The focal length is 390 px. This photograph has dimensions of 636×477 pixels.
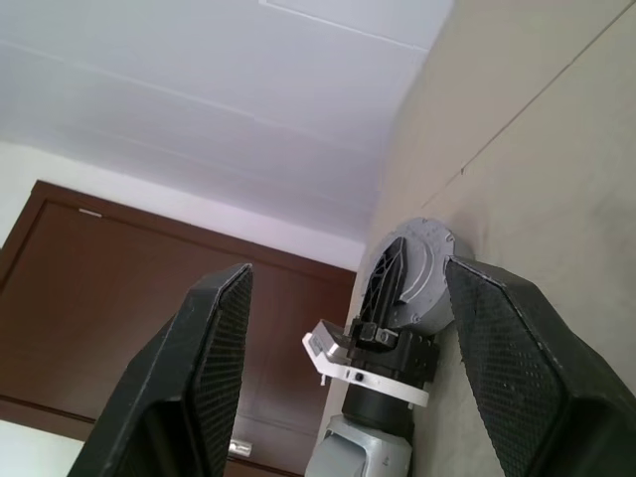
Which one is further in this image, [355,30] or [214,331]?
[355,30]

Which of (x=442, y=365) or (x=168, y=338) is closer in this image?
(x=168, y=338)

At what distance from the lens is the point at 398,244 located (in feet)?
0.929

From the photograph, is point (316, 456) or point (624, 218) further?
point (316, 456)

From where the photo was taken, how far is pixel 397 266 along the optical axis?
0.896 ft

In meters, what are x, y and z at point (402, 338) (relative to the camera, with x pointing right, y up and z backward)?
(0.060, -0.067, -0.258)

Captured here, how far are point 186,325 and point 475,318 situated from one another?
61 mm

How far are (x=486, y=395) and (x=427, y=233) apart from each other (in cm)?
20.9

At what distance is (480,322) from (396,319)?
18.7 centimetres

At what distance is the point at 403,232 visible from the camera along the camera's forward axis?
298mm

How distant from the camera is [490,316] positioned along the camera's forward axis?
79mm

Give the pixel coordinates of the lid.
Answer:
[423,260]

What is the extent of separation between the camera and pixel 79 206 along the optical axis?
139.4 centimetres

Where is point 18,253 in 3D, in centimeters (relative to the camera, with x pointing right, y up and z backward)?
(-101.9, -5.8, -134.8)

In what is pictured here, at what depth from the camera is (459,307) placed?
97 millimetres

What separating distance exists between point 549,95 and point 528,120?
0.020m

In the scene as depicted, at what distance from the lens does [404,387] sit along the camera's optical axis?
25.3 cm

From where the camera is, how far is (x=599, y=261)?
162 mm
